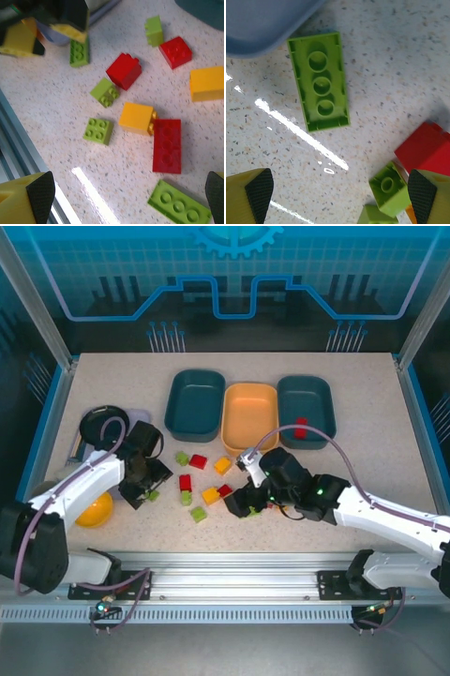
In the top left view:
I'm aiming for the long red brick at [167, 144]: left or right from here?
right
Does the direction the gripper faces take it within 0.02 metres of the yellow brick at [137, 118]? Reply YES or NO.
NO
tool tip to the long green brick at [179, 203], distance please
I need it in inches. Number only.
5.3
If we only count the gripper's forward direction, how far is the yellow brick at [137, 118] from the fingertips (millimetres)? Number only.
131
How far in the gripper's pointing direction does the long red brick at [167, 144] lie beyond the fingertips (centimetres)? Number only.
10.8
